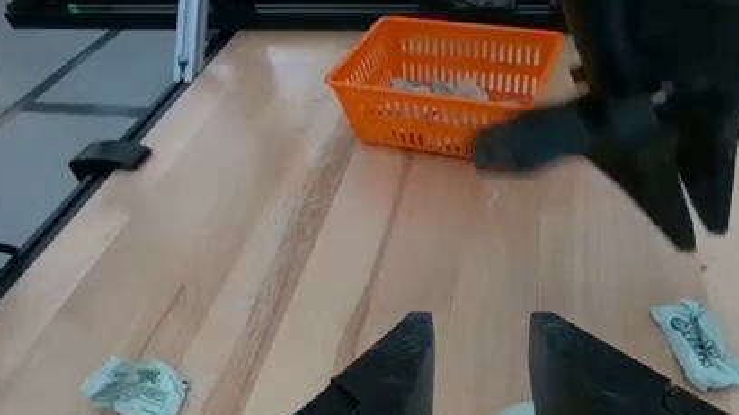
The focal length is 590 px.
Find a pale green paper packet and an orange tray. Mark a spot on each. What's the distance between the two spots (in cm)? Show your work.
Pale green paper packet: pixel (137, 390), depth ≈ 29.6 cm
Orange tray: pixel (412, 49), depth ≈ 48.3 cm
Difference across the image ≈ 27.1 cm
Depth difference = 48.3 - 29.6 = 18.7 cm
Total distance = √(difference across the image² + depth difference²) = √(27.1² + 18.7²) = 32.9 cm
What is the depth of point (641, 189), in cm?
27.7
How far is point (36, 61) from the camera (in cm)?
251.4
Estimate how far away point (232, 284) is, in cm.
35.0
